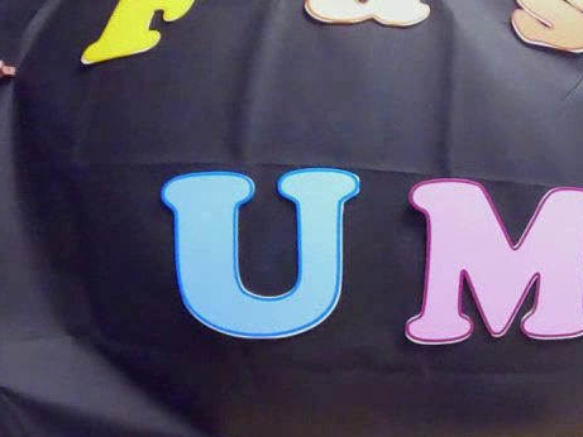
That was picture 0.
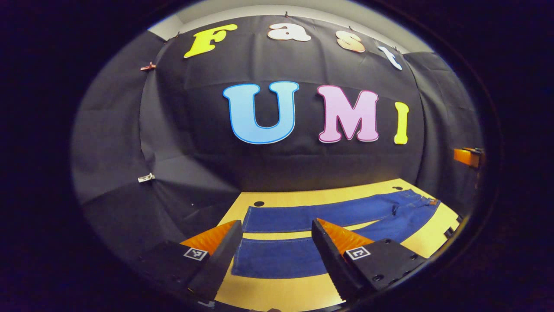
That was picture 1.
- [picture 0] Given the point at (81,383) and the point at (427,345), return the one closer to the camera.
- The point at (427,345).
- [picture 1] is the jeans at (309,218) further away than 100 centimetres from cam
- No.
